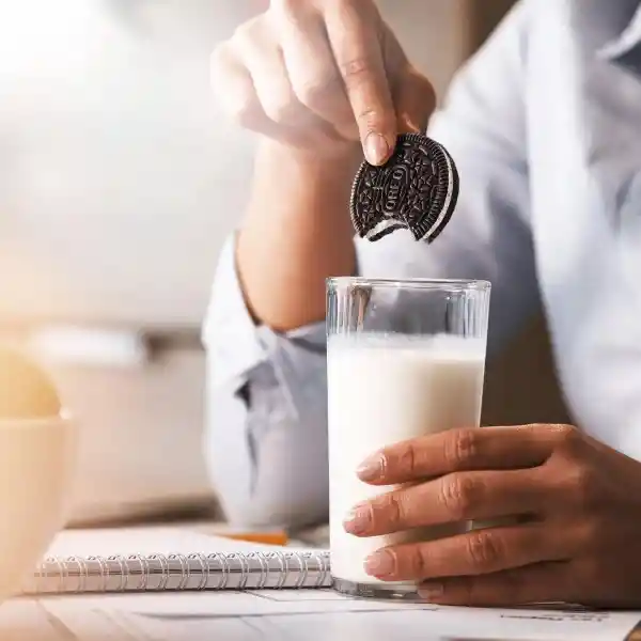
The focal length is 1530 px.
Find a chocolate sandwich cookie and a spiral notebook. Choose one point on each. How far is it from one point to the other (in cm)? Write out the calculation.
Chocolate sandwich cookie: pixel (406, 191), depth ≈ 62.5 cm
Spiral notebook: pixel (171, 564), depth ≈ 57.3 cm
Gap in the image plane ≈ 17.0 cm
Depth gap = 62.5 − 57.3 = 5.2 cm
Distance = √(gap in the image plane² + depth gap²) = √(17.0² + 5.2²) = 17.8 cm
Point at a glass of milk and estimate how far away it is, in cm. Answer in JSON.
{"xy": [394, 392], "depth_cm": 56.6}
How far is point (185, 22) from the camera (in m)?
0.781
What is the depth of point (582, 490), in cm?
57.7
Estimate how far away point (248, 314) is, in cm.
76.8
